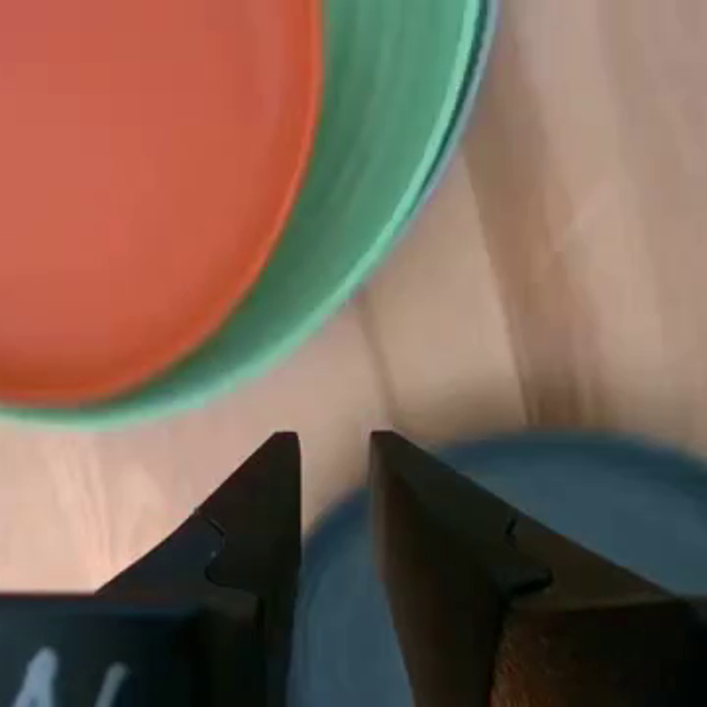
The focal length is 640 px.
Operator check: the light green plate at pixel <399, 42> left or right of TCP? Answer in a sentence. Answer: To bring the tool in line with the light green plate at pixel <399, 42>, nudge it right.
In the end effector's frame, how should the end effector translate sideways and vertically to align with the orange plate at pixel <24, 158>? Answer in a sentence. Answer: To center the orange plate at pixel <24, 158> on the tool axis, the gripper moves 0.087 metres left and 0.047 metres up.
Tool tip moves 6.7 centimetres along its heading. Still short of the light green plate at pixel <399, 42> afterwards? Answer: Yes
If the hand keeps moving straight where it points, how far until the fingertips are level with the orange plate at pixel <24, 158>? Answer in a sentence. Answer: Counting only the direction the gripper points, the orange plate at pixel <24, 158> is ahead of the jaw tips by 0.108 metres.
